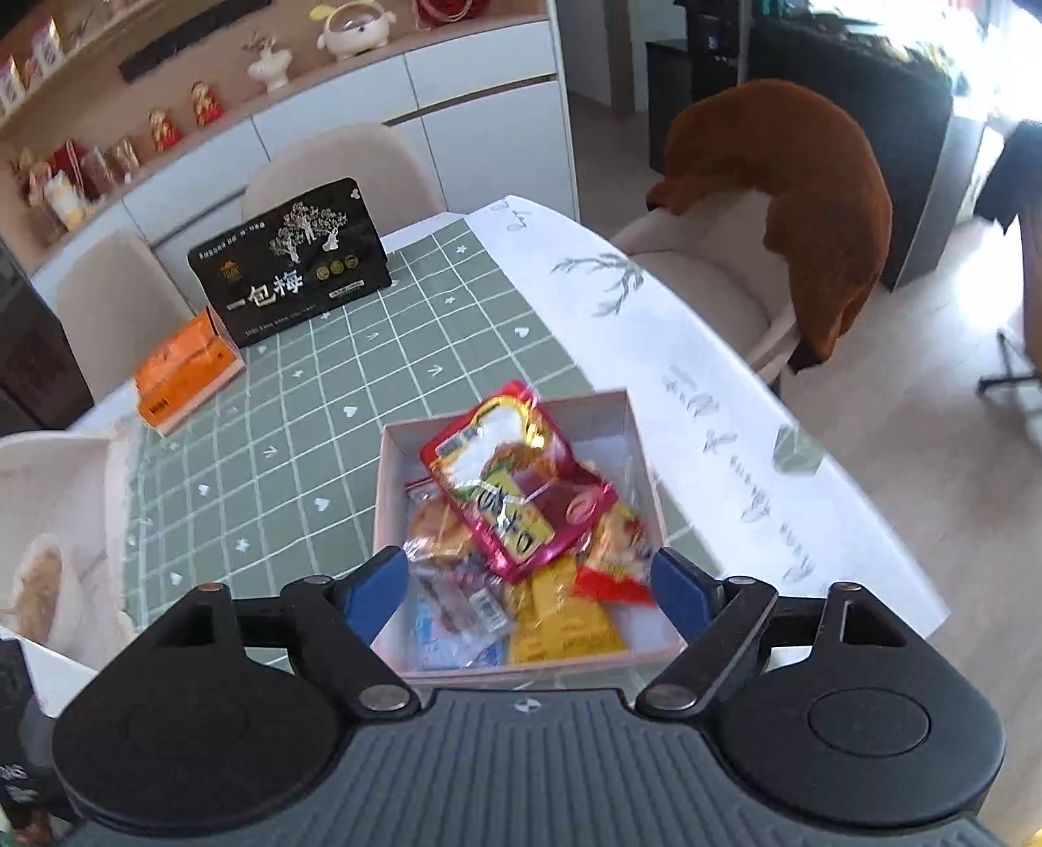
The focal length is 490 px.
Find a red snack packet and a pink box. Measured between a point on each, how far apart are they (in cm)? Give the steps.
Red snack packet: pixel (505, 466), depth ≈ 35.0 cm
Pink box: pixel (598, 425), depth ≈ 39.7 cm
Difference across the image ≈ 8.1 cm
Depth difference = 39.7 - 35.0 = 4.7 cm
Distance = sqrt(difference across the image^2 + depth difference^2) = sqrt(8.1^2 + 4.7^2) = 9.4 cm
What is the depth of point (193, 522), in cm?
44.2
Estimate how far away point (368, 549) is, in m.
0.400
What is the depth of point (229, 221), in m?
1.063
